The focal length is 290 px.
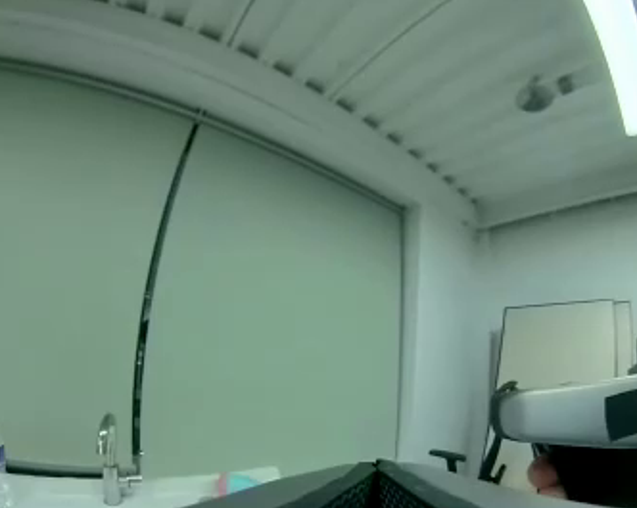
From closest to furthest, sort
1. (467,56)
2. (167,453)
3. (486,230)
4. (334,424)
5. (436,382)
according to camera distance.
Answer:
1. (167,453)
2. (467,56)
3. (334,424)
4. (436,382)
5. (486,230)

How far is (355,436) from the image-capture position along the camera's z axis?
184.3 centimetres

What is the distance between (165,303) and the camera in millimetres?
1495

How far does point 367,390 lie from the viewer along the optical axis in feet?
6.569

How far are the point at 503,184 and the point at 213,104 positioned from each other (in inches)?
100.62

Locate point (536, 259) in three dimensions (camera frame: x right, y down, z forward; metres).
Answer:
(2.085, -0.027, 2.368)

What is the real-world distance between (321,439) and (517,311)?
6.352 ft

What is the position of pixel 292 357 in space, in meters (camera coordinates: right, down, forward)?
(-0.177, 0.651, 1.776)

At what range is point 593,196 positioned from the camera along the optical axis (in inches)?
76.30

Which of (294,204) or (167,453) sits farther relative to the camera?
(294,204)

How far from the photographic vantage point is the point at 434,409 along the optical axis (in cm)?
208.5

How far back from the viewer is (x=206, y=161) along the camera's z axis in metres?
1.812

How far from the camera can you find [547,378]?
1.613 metres

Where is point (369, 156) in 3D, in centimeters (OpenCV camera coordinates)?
(37.5, -76.4, 223.4)

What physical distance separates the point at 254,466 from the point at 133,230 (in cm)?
150.8

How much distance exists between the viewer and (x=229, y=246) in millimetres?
1760

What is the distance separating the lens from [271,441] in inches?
60.77

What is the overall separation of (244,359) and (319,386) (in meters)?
0.551

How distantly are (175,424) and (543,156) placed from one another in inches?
128.69

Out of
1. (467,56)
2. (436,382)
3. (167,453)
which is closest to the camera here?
(167,453)

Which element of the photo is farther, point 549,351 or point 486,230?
point 486,230

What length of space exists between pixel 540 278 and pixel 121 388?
329.2cm

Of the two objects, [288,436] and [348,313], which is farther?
[348,313]
